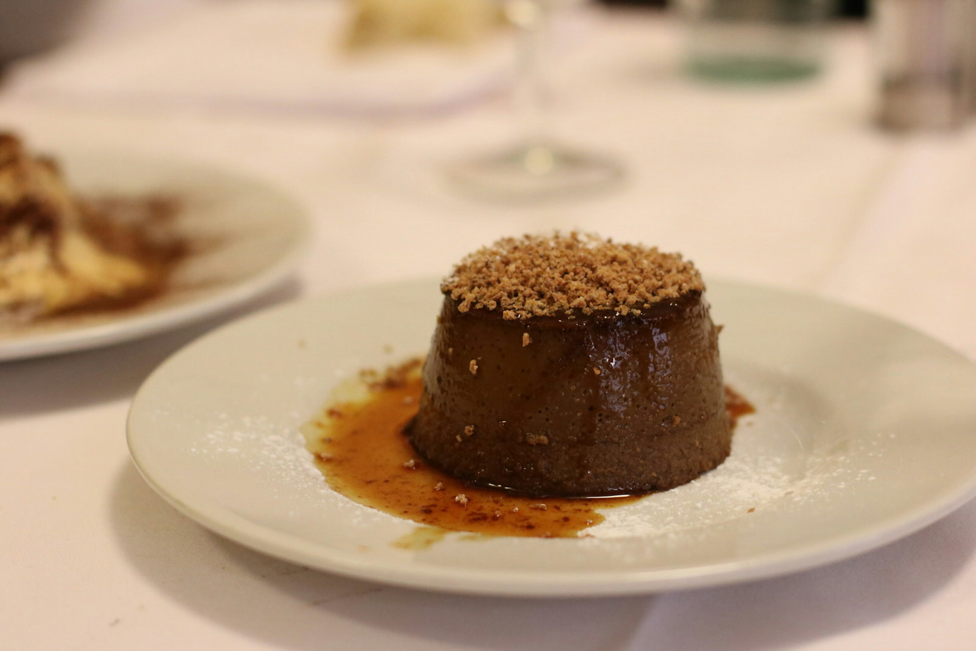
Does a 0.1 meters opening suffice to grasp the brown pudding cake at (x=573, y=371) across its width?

Yes.

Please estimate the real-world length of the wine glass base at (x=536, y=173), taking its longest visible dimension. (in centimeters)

7.0 centimeters.

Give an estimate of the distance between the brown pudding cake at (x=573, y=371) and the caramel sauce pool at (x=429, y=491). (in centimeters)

4.2 centimeters.

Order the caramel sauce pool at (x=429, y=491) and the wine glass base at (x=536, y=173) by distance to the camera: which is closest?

The caramel sauce pool.

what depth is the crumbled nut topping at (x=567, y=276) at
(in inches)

14.0 inches.

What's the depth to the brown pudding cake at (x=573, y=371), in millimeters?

349 millimeters.

